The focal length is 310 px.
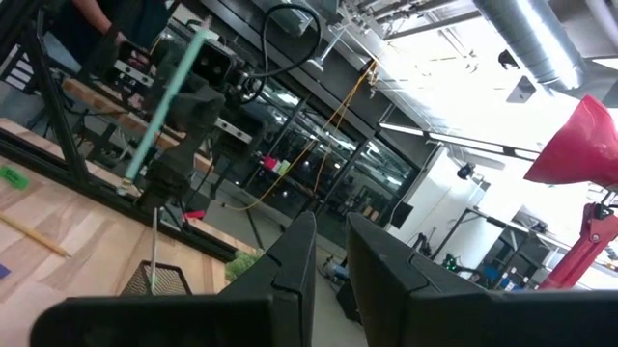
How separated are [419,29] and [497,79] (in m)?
0.972

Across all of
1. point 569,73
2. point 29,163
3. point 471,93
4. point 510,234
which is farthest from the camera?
point 510,234

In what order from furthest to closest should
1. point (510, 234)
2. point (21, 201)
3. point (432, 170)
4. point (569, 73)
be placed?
point (432, 170) → point (510, 234) → point (569, 73) → point (21, 201)

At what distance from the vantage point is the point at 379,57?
4231 millimetres

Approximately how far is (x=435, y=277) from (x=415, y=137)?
17.169 feet

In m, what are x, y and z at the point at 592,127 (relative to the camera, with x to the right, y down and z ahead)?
(0.315, -0.049, 0.345)

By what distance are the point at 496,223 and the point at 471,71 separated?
6.991 feet

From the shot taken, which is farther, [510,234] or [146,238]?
[510,234]

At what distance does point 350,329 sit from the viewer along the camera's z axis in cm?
318.0

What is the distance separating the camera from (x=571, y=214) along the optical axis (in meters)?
3.805

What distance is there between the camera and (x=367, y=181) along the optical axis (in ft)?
16.056

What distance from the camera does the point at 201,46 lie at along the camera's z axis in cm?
36.8

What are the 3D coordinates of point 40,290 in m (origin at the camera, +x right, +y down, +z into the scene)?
(-0.322, 0.143, 0.376)

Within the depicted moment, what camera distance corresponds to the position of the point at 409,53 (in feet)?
12.812

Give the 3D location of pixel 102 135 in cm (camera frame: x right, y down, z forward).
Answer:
(-150.6, -26.9, 229.5)

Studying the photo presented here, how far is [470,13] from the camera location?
2.820 meters

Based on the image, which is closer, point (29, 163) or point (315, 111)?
point (29, 163)

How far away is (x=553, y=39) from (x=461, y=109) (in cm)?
209.3

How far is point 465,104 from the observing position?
388.9 cm

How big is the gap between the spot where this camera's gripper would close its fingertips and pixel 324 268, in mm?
4539

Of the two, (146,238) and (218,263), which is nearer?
(146,238)

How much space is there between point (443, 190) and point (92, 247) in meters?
4.869

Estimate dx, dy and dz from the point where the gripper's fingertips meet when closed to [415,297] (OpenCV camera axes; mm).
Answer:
(10, 5, -50)

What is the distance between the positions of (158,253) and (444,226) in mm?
4685

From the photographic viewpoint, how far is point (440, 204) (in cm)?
471.3

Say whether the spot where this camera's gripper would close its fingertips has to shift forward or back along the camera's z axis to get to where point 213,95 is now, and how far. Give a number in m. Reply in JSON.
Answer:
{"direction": "forward", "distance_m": 0.252}

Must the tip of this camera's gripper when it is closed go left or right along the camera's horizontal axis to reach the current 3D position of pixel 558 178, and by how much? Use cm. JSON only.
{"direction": "right", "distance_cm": 29.1}
